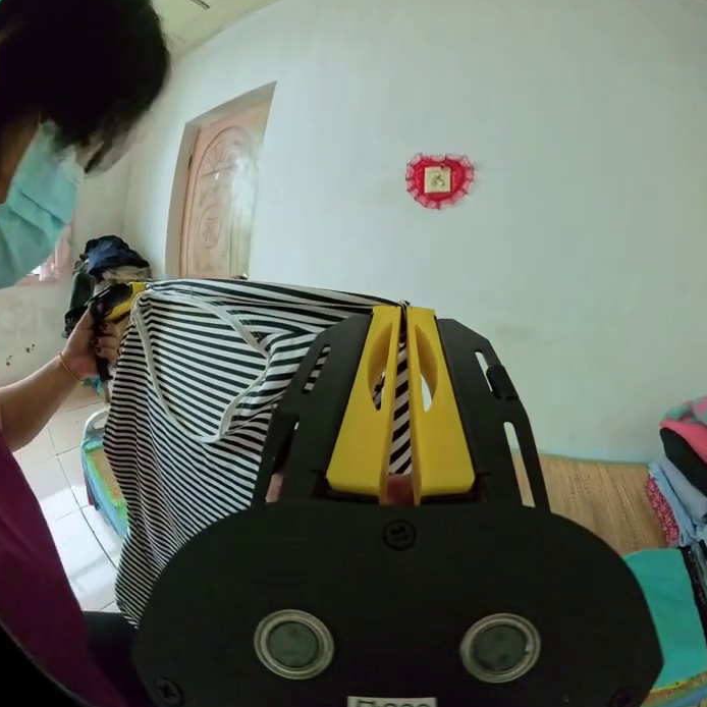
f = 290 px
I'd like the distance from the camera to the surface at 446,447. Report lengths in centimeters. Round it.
Approx. 7 centimeters.
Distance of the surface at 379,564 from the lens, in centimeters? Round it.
Approx. 5 centimeters.
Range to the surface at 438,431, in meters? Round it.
Approx. 0.07 meters.
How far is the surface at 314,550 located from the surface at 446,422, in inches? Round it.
Approx. 2 inches.
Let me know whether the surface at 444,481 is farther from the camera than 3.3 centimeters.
Yes.
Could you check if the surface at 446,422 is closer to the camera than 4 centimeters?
No.
